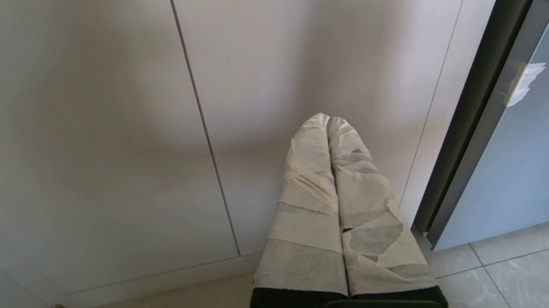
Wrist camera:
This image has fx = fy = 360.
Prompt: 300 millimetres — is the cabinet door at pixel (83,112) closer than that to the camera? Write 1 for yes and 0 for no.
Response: 0

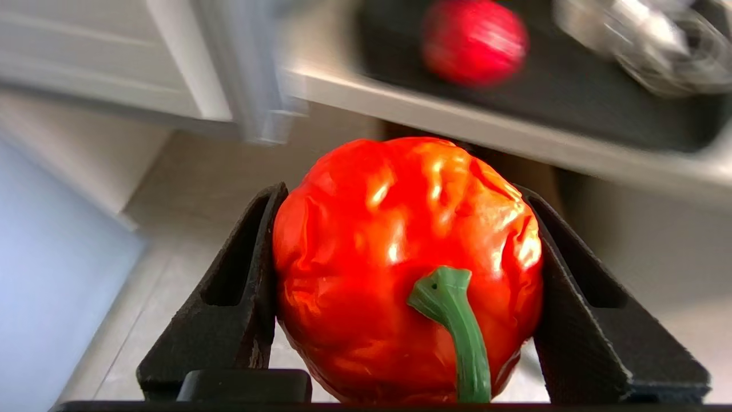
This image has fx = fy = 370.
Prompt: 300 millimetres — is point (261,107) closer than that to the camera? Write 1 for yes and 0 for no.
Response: 0

